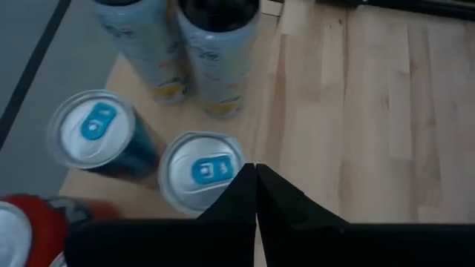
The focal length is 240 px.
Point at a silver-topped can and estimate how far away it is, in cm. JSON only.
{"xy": [202, 162], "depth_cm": 14.3}
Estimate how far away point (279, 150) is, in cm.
43.8
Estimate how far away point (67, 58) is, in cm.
140.1
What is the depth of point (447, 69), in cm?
50.6
